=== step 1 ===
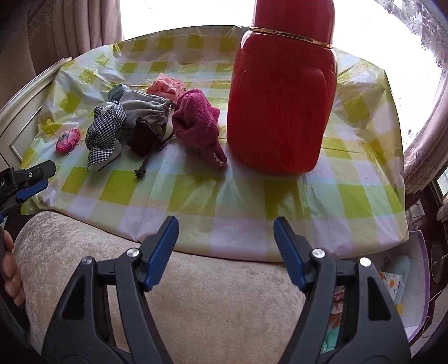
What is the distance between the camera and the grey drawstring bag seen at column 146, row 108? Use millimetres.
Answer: Roughly 251 millimeters.
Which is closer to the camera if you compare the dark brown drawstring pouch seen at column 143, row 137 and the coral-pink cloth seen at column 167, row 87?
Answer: The dark brown drawstring pouch.
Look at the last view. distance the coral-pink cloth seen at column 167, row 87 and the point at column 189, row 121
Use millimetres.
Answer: Roughly 171 millimeters.
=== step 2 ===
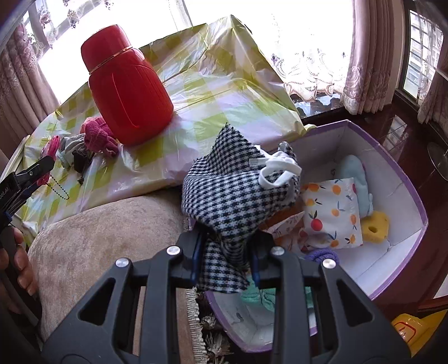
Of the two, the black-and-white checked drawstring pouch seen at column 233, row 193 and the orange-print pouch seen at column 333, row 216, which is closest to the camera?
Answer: The black-and-white checked drawstring pouch.
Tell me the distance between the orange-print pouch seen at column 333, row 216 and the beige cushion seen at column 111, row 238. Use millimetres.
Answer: Roughly 289 millimeters.
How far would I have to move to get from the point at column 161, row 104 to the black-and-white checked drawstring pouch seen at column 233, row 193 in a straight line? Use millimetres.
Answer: Roughly 255 millimeters.
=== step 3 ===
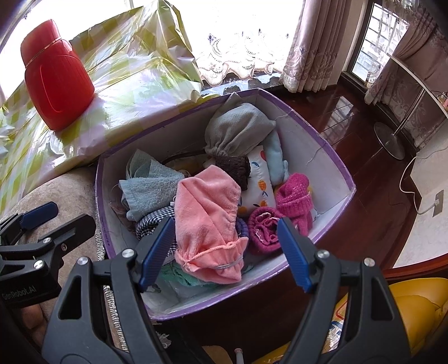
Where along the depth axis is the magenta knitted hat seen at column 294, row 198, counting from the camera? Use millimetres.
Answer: Roughly 218 millimeters.
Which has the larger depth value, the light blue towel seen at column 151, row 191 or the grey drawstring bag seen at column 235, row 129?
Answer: The grey drawstring bag.
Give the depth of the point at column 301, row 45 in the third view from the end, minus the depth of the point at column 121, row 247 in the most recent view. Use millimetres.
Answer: -68 millimeters.
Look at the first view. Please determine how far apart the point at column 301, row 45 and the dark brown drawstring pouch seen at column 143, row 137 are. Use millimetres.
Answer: Roughly 229 millimeters.
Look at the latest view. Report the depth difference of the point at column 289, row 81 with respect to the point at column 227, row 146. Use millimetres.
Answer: Roughly 771 millimeters.
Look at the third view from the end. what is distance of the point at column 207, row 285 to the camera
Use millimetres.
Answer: Roughly 133 millimeters.
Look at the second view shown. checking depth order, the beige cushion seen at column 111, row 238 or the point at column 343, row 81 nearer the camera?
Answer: The beige cushion seen at column 111, row 238.
